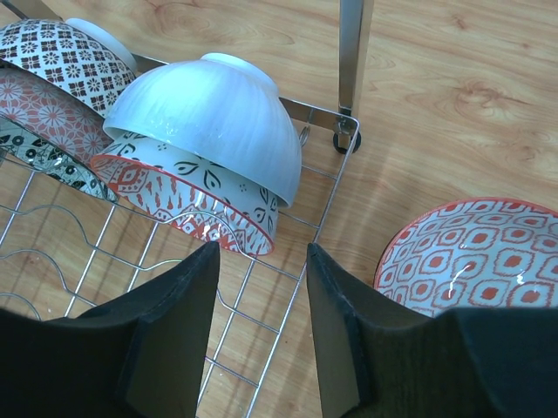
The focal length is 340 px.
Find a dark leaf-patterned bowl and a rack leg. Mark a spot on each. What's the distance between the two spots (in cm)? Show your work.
Dark leaf-patterned bowl: pixel (187, 180), depth ≈ 15.3 cm
Rack leg: pixel (353, 56), depth ≈ 16.0 cm
Offset in the image plane ≈ 9.7 cm
Depth offset = 16.0 - 15.3 = 0.7 cm
Distance = √(offset in the image plane² + depth offset²) = √(9.7² + 0.7²) = 9.7 cm
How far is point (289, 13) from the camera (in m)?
0.321
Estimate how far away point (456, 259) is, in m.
0.223
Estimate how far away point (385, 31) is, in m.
0.303
